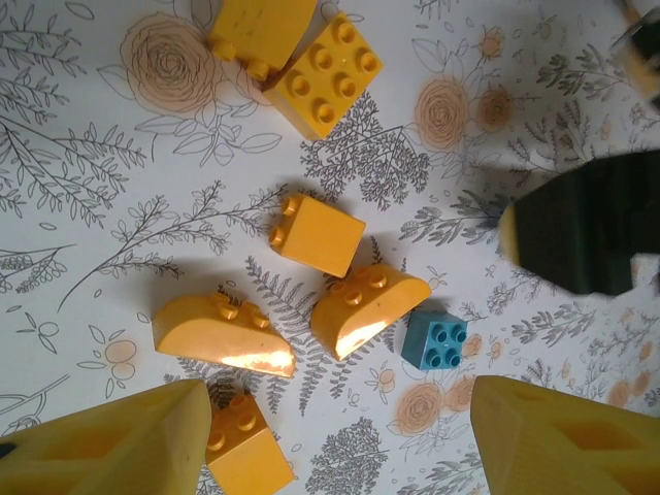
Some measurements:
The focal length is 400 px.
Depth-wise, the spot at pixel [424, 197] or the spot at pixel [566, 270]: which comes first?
the spot at pixel [566, 270]

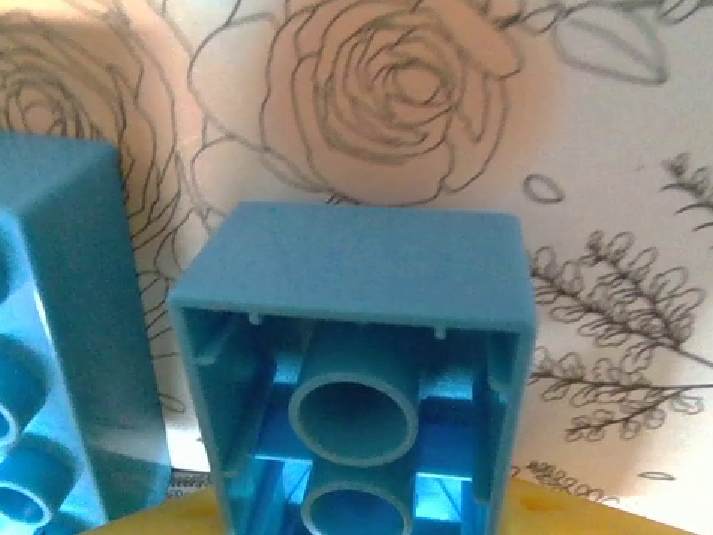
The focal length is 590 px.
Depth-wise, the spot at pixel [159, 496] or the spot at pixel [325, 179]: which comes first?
the spot at pixel [325, 179]

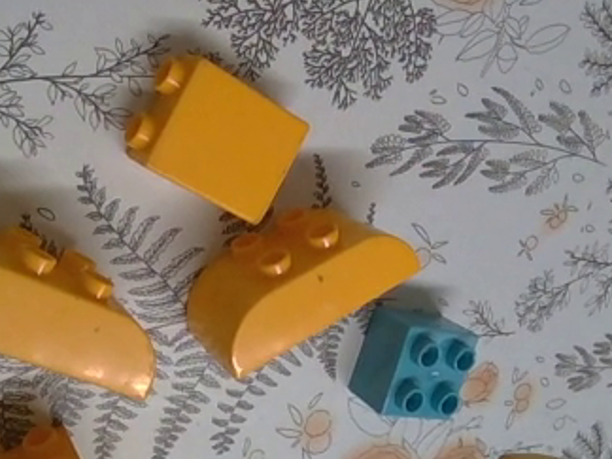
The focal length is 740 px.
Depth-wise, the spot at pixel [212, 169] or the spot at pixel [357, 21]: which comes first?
the spot at pixel [212, 169]

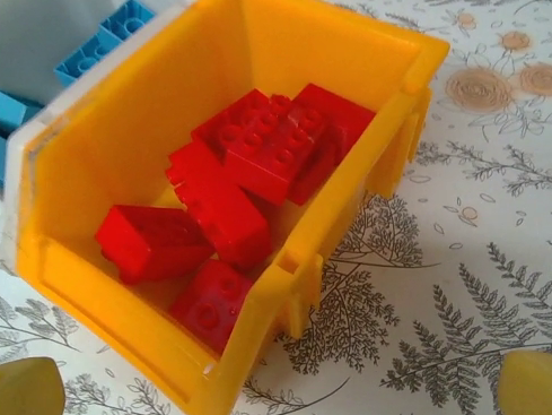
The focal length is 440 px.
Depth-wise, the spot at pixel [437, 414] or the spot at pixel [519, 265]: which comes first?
the spot at pixel [437, 414]

